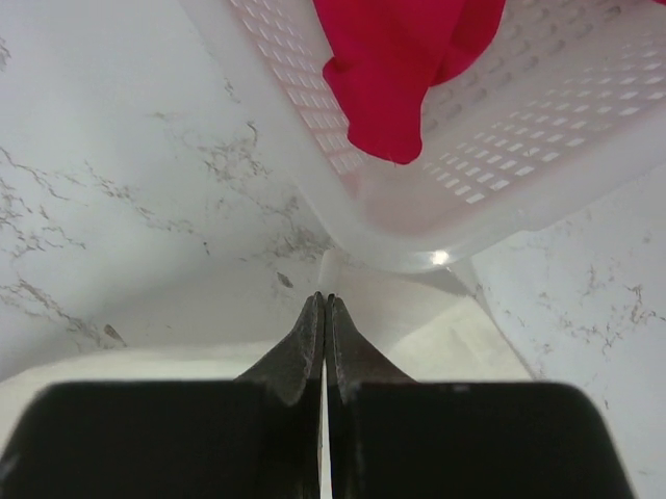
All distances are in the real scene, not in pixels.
The Euclidean distance from the point at (452, 405) to the point at (94, 307) measures 30 cm.
Between the point at (621, 126) and the point at (129, 53), the one closer to the camera is the point at (621, 126).
The point at (129, 66) sits 25 cm from the camera.
Between the point at (94, 307) and the point at (452, 405), the one more in the foreground is the point at (452, 405).
Comparing the point at (233, 89) and the point at (375, 367), the more distant object is the point at (233, 89).
The real-world distance between the point at (129, 66) and the point at (375, 367) is approximately 25 cm.
In the real scene, the point at (621, 126) and the point at (233, 89) are separated by 20 cm, point to point.
